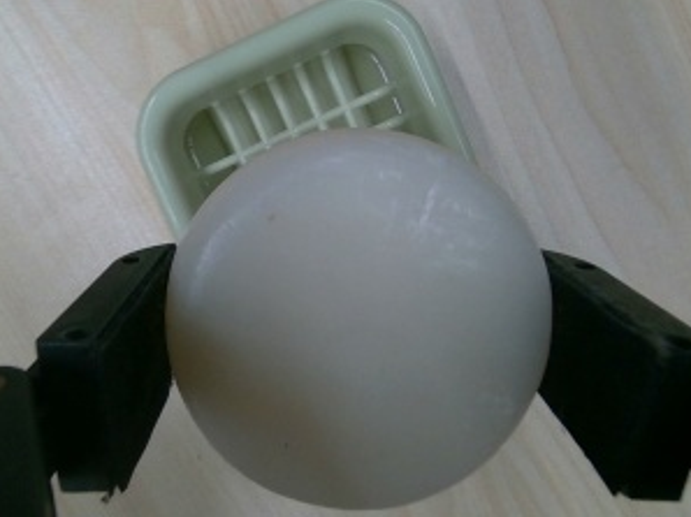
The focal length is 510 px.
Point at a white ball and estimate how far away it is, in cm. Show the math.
Pixel: (358, 311)
Edge pixels: (168, 318), (548, 318)
Apparent span = 548 - 168 = 380 px
Actual span ≈ 6.2 cm
Depth = focal length * actual span / apparent span = 510 * 6.2 / 380 = 8.3 cm
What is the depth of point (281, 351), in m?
0.08
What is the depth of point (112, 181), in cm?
17.3
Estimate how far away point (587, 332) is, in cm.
7.8
